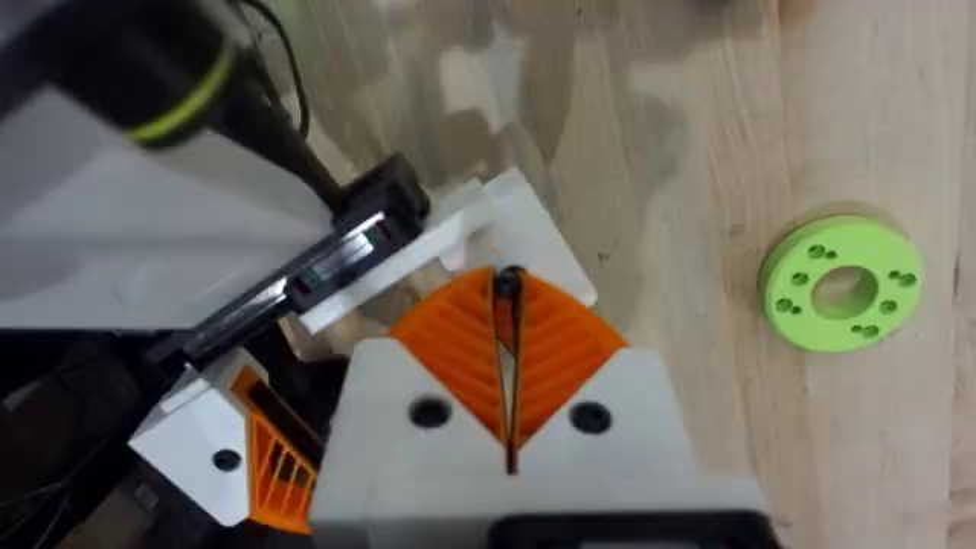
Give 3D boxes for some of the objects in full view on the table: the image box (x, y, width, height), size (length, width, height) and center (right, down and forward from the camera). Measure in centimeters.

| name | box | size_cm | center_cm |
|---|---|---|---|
| green plastic ring | [759, 215, 164, 137] | [9.3, 8.5, 2.1] | [21.6, 0.4, 34.7] |

